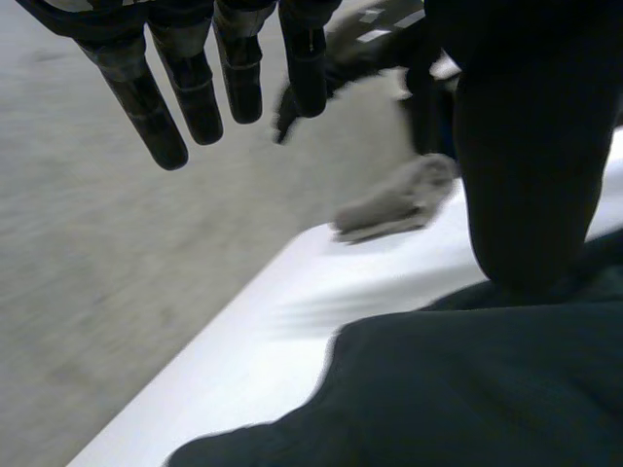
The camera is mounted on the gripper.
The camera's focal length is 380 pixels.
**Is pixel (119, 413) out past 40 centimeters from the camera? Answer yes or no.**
yes

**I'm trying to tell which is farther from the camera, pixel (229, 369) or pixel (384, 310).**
pixel (229, 369)

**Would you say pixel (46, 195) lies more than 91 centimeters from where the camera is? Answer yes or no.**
no

